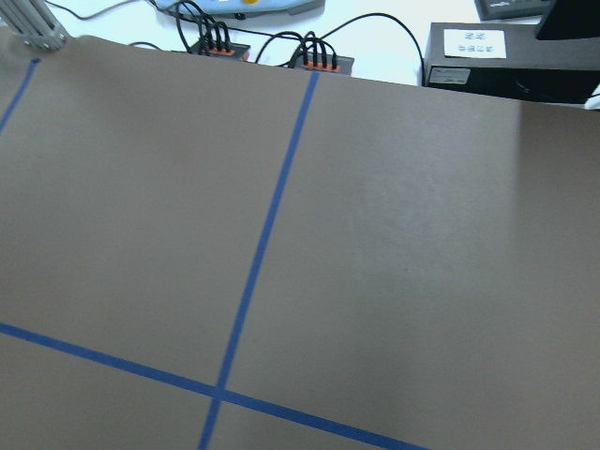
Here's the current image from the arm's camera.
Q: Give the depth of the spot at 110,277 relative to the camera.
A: It's 19.0 inches away.
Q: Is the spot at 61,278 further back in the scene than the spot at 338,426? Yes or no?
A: yes
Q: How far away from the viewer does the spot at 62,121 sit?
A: Looks like 22.6 inches.
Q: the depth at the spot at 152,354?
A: The spot at 152,354 sits about 17.5 inches away.
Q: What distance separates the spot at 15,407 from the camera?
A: The depth is 17.3 inches.
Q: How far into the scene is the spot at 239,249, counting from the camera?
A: Approximately 18.8 inches.
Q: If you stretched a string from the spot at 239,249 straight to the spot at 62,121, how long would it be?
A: They're about 12.3 inches apart.
